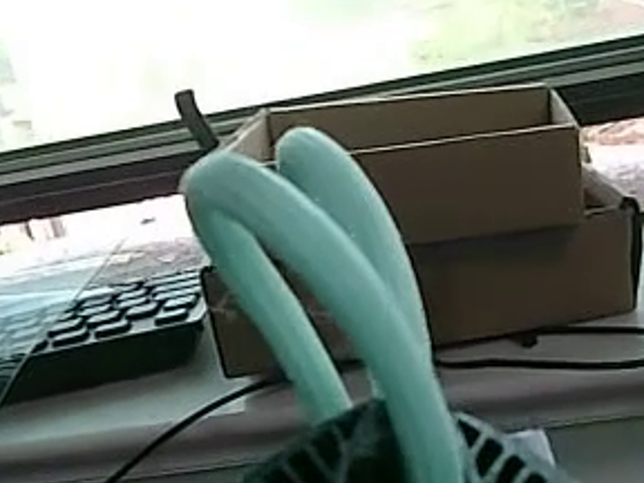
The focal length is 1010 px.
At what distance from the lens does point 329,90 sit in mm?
787

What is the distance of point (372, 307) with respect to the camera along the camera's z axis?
0.12 meters

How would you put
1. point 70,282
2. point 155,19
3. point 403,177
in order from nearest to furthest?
point 403,177 < point 70,282 < point 155,19

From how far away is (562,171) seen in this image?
403 millimetres

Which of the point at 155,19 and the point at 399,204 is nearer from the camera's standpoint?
the point at 399,204

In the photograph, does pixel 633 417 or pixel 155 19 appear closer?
pixel 633 417

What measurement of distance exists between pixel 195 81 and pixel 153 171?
79 millimetres

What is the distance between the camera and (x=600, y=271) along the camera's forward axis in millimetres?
421

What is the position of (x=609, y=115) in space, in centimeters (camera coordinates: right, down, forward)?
(20.6, -9.1, 71.1)

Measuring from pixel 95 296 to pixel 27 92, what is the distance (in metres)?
0.34

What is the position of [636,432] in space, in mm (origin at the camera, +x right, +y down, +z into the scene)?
(131, 80, 410)

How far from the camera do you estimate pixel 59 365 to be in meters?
0.47

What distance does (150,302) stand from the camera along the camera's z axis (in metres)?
0.50

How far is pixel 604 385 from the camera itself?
396 mm

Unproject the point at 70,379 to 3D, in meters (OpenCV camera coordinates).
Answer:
(-0.112, 0.062, 0.474)

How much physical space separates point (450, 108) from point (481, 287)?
146 mm

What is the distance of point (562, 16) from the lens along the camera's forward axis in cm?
73.9

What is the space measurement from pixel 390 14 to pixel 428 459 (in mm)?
667

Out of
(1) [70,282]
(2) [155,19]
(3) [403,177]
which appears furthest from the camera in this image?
(2) [155,19]

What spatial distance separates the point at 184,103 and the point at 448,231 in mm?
340

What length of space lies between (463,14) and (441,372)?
404mm

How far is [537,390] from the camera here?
40.1 cm

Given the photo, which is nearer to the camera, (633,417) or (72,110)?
(633,417)
